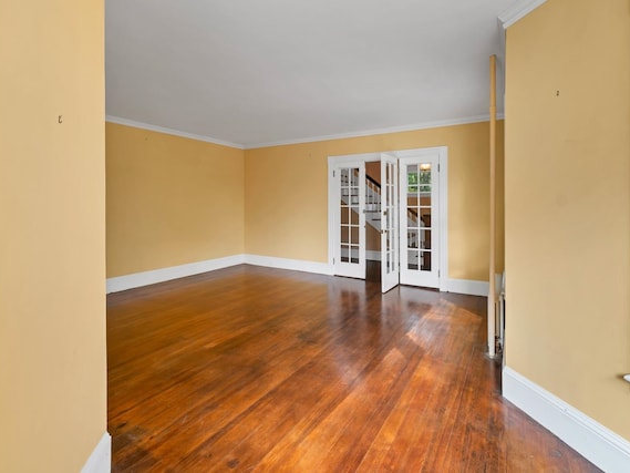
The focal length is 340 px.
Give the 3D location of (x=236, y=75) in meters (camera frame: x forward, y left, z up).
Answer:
(3.40, 0.77, 1.58)

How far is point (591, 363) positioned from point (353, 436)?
4.28ft

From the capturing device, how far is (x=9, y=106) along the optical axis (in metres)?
1.00

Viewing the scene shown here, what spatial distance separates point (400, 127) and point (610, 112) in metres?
3.97

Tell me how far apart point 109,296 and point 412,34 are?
4.95m

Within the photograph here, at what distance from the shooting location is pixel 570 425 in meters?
1.78

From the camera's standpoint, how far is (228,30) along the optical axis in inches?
101

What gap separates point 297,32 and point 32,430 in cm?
268

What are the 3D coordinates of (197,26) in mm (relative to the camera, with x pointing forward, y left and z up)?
(2503, 839, 1511)

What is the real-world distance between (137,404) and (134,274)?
3.61m

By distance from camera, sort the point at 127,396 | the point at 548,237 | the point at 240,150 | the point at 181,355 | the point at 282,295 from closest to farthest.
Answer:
the point at 548,237
the point at 127,396
the point at 181,355
the point at 282,295
the point at 240,150

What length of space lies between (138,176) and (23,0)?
4.77m

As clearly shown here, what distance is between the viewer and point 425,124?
5.16 m

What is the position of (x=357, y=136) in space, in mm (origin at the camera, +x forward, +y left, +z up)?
(5910, -737, 1726)

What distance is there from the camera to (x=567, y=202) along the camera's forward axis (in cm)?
182

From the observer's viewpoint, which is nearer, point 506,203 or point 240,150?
point 506,203

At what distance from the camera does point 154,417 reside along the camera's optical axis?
7.02 ft

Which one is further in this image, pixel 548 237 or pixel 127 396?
pixel 127 396

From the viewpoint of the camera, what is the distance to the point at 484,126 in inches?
186

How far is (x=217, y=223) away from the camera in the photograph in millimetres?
6823

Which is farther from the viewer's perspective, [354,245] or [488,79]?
[354,245]

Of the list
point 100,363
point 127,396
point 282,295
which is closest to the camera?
point 100,363

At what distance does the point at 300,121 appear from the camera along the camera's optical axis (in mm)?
5171
